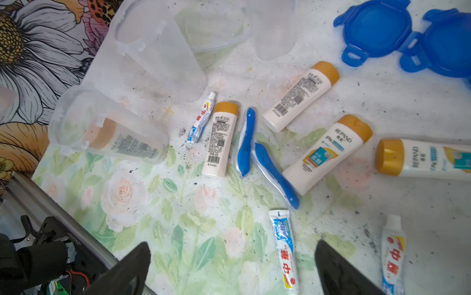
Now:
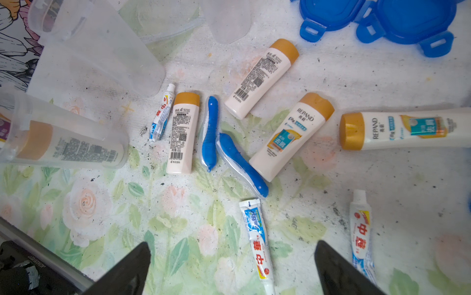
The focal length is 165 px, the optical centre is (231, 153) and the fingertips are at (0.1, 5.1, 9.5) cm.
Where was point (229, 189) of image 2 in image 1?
[259, 197]
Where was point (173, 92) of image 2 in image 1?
[213, 100]
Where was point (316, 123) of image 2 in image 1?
[354, 144]
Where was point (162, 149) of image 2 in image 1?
[198, 151]
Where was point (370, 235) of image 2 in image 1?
[403, 261]
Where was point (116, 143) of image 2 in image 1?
[158, 142]
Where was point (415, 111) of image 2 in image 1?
[459, 144]
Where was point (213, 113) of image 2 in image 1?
[251, 123]
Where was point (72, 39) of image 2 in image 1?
[145, 50]
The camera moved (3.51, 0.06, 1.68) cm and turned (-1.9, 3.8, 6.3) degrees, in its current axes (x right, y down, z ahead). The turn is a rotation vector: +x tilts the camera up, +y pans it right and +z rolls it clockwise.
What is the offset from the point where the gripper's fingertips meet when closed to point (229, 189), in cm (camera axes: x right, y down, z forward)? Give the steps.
Same point in image 1: (259, 197)
Lens distortion: small
Without the rotation = (259, 197) rotated by (1.9, -3.8, -6.3) degrees = (252, 188)
Disparity in x = 252 − 229 = 23 px
Pixels from centre = 252 − 231 = 21 px
Depth = (focal length × move right − pixels from centre × move ahead) ÷ disparity = (165 × 3.51 − 21 × 1.68) ÷ 23 = (579.15 − 35.28) ÷ 23 = 543.87 ÷ 23 = 23.6 cm
Right of the camera ≈ -0.2 cm
Down from the camera ≈ 4.7 cm
From the fingertips = (right, down, depth) − fingertips = (-0.2, 4.7, 23.6) − (0.1, 5.1, 9.5) = (-0.3, -0.4, 14.1) cm
Between the fingers? no
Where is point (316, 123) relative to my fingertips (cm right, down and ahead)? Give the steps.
Same point in image 1: (354, 144)
Lens distortion: small
Without the rotation = (354, 144) rotated by (1.9, -3.8, -6.3) degrees = (336, 127)
Disparity in x = 336 − 316 = 20 px
Pixels from centre = 336 − 231 = 105 px
Depth = (focal length × move right − pixels from centre × move ahead) ÷ disparity = (165 × 3.51 − 105 × 1.68) ÷ 20 = (579.15 − 176.4) ÷ 20 = 402.75 ÷ 20 = 20.1 cm
Right of the camera ≈ 10.4 cm
Down from the camera ≈ -3.5 cm
From the fingertips = (right, down, depth) − fingertips = (10.4, -3.5, 20.1) − (0.1, 5.1, 9.5) = (10.3, -8.6, 10.6) cm
Between the fingers? no
